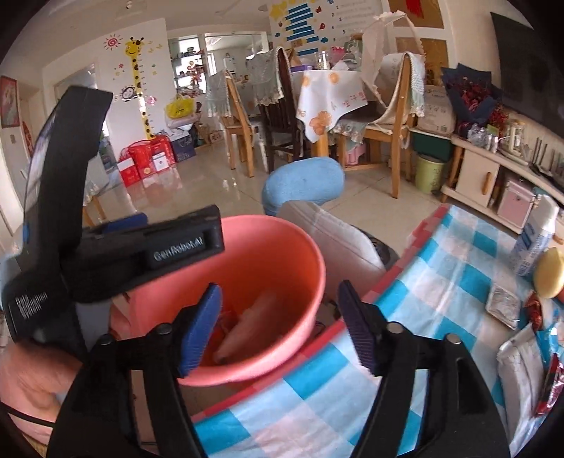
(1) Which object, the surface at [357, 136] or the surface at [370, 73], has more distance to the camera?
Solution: the surface at [357, 136]
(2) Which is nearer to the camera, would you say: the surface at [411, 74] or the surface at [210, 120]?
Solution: the surface at [411, 74]
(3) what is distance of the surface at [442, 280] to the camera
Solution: 219 millimetres
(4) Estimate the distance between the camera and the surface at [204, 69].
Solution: 3007 millimetres
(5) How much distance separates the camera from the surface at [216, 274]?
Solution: 313 millimetres
